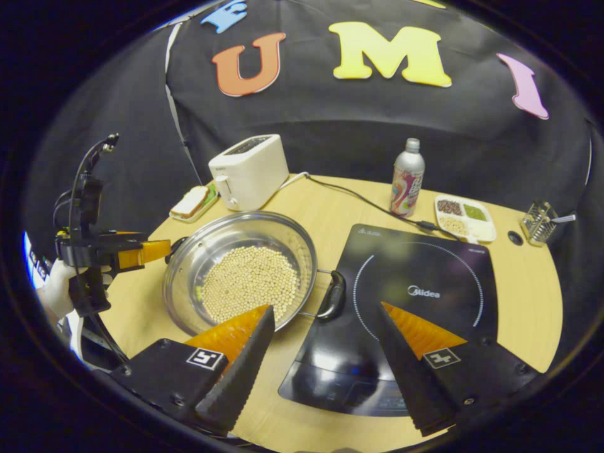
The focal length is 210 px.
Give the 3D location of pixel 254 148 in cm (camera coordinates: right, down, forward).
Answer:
(-12.7, -23.1, 48.3)

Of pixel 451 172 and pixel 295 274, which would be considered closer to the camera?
pixel 295 274

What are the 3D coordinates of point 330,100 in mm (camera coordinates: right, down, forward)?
(80, -463, 528)

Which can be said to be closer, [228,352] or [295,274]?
[228,352]

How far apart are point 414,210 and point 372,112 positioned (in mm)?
373

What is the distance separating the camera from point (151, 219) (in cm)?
64.4

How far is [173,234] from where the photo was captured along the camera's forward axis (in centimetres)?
52.3

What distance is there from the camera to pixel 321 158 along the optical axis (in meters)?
0.72

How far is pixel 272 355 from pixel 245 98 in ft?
2.86

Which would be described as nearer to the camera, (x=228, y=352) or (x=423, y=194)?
(x=228, y=352)

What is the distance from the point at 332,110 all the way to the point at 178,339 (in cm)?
80.2

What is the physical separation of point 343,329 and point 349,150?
0.63 metres

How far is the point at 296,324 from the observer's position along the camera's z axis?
10.83 inches

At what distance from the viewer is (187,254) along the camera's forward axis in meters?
0.35

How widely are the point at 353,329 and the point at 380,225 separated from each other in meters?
0.28

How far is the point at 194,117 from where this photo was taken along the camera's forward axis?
72.5 cm

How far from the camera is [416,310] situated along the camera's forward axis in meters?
0.22

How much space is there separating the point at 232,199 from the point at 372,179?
48.9cm

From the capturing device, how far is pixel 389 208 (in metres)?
0.48

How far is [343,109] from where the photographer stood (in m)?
0.54

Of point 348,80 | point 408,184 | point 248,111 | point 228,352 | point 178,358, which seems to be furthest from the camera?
point 248,111

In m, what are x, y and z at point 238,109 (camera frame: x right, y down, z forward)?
(-0.265, -0.527, 0.653)

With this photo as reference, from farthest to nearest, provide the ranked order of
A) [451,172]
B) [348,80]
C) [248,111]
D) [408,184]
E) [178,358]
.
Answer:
[248,111] > [451,172] > [348,80] > [408,184] > [178,358]
